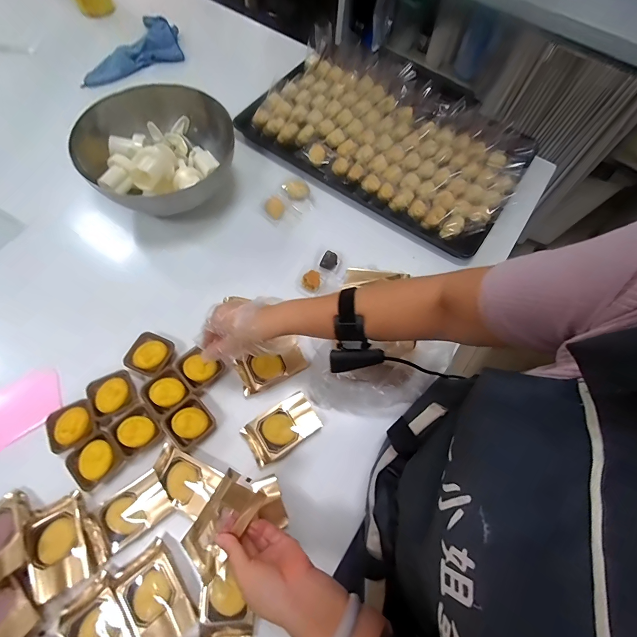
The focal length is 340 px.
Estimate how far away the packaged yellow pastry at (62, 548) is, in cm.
43.7
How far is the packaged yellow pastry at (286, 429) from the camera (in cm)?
52.0
